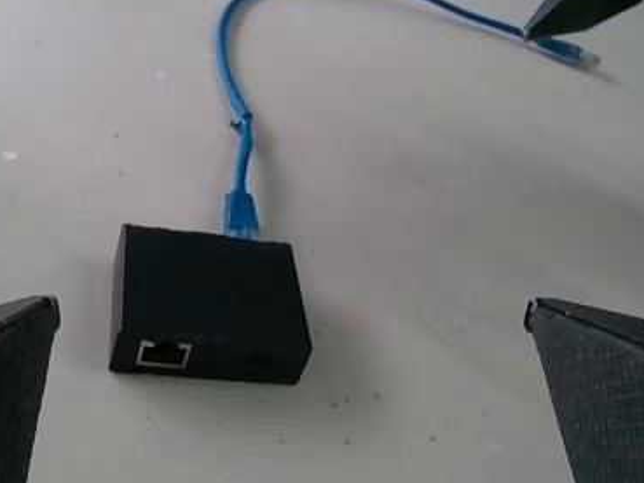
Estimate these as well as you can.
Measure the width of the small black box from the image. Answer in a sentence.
That'd be about 5.6 cm.
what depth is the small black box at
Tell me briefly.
Looks like 19.5 cm.
